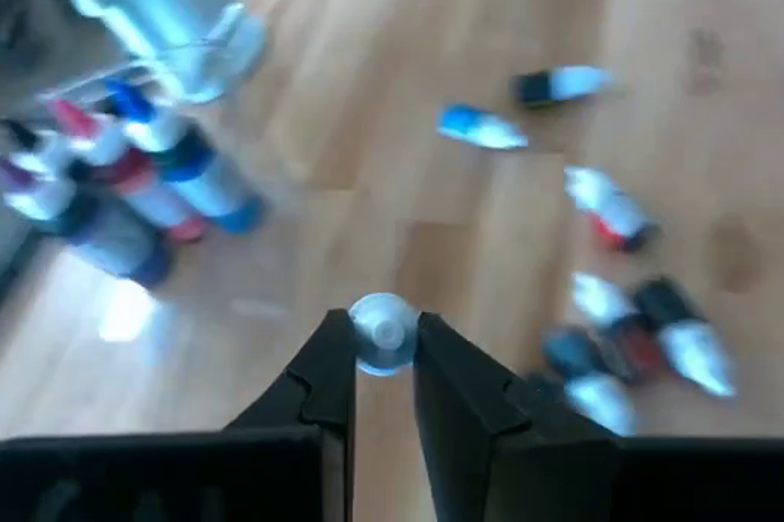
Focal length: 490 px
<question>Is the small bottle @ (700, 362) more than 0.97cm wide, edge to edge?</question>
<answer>Yes.</answer>
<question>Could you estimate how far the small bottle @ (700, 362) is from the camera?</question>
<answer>Approximately 18.3cm.</answer>
